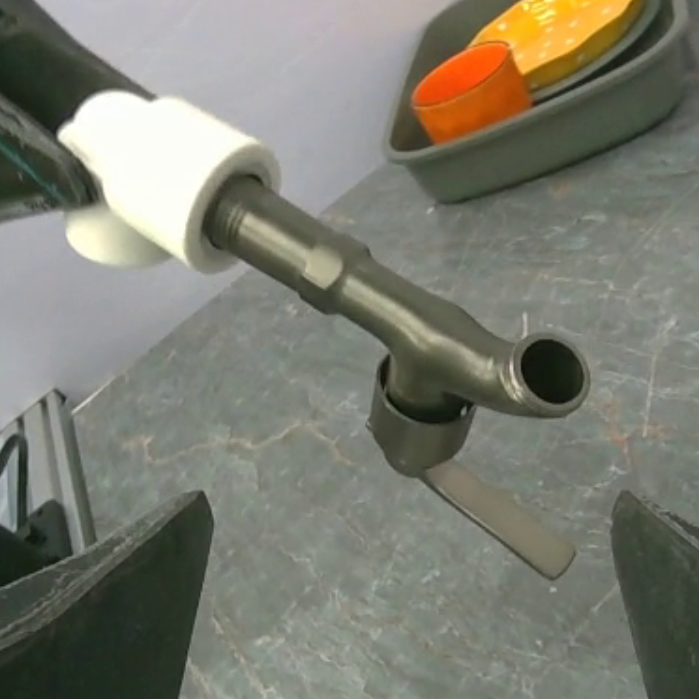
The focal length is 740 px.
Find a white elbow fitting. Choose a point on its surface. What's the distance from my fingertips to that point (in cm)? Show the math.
Where the fingertips would meet: at (412, 511), depth ≈ 14.9 cm
White elbow fitting: at (160, 158), depth ≈ 18.1 cm
Forward = object depth - fingertip depth = 18.1 - 14.9 = 3.2 cm
Right of the fingertips ≈ -6.3 cm
Down from the fingertips ≈ -8.3 cm
Straight-line distance = √(forward² + right² + down²) = √(3.2² + (-6.3)² + (-8.3)²) = 10.9 cm
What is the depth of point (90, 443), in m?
0.647
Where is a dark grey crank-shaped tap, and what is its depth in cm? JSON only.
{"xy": [448, 368], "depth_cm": 17.4}
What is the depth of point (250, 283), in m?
0.712
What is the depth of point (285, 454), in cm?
50.0
